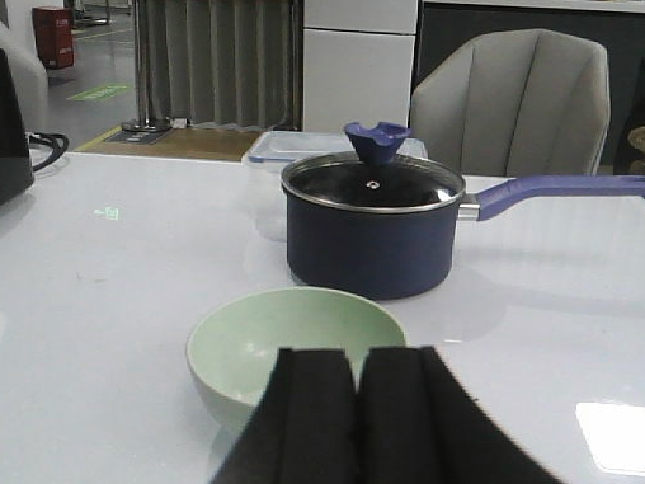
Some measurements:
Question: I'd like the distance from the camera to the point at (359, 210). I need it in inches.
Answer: Approx. 20 inches.

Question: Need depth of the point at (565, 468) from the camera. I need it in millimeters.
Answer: Approx. 376 millimeters.

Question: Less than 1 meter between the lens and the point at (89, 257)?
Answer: Yes.

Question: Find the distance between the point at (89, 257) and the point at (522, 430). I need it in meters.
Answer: Approx. 0.43 meters.

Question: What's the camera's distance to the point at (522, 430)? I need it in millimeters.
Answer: Approx. 405 millimeters.

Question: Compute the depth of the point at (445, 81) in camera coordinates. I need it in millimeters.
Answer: Approx. 1608 millimeters.

